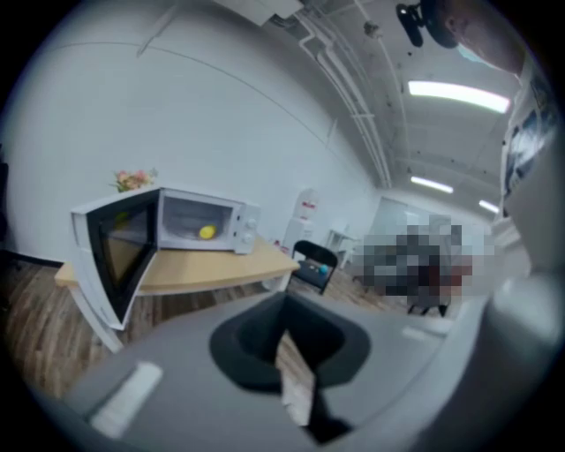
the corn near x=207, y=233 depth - 520 millimeters
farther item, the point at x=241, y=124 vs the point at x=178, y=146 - the point at x=241, y=124
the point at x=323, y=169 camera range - 2122 millimeters
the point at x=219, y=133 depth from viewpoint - 1012 millimeters
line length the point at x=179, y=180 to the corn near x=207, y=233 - 814 millimeters
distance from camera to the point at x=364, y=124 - 1787 millimeters
